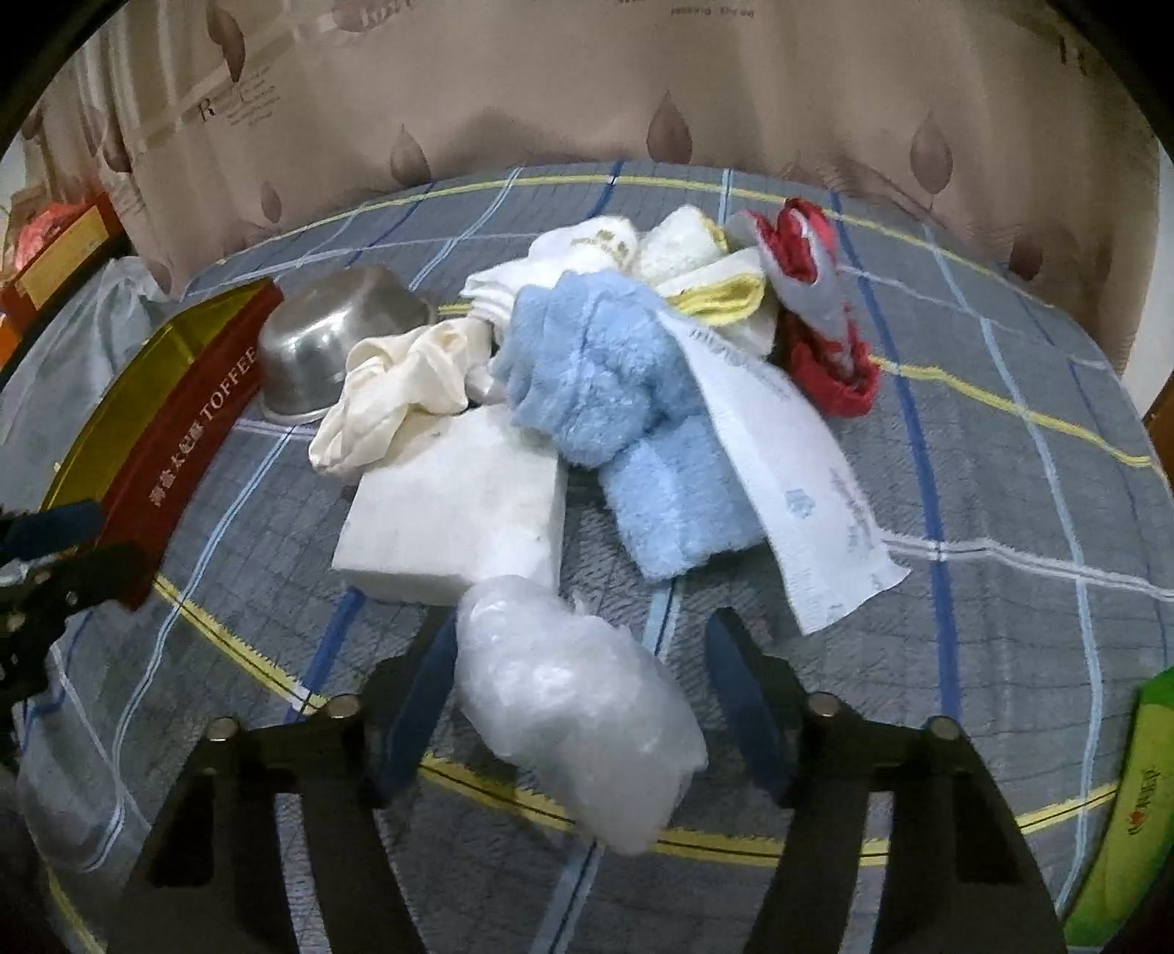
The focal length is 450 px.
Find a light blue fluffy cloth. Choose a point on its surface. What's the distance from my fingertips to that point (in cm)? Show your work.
Where the fingertips would meet: at (588, 622), depth ~ 12.9 cm
Light blue fluffy cloth: at (624, 412), depth ~ 12.8 cm
Forward = object depth - fingertip depth = 12.8 - 12.9 = -0.1 cm
Right of the fingertips ~ 1.0 cm
Down from the fingertips ~ -6.1 cm
Distance = sqrt(forward**2 + right**2 + down**2) = sqrt((-0.1)**2 + 1.0**2 + (-6.1)**2) = 6.2 cm
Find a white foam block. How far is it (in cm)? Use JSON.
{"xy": [456, 514], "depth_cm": 13.0}
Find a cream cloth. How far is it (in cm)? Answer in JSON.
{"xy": [397, 397], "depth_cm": 13.9}
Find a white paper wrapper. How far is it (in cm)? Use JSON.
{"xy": [793, 470], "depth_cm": 10.2}
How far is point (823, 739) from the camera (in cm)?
6.4
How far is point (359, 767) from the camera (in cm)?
6.1
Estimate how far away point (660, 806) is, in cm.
8.3
